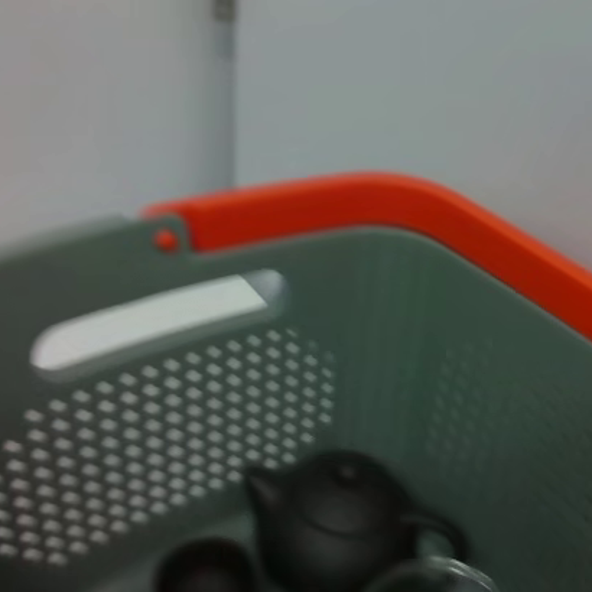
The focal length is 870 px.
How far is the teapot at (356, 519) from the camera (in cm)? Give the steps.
Real size ≈ 8.0 cm
Endpoints: (258, 540), (418, 507)
Size in the image = √((418 − 258)² + (540 − 507)²) = 163 px
Depth = focal length × real size ÷ size in the image = 870 × 8.0 ÷ 163 = 42.7 cm
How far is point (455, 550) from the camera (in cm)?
43.8
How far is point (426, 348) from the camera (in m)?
0.432
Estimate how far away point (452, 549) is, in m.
0.440
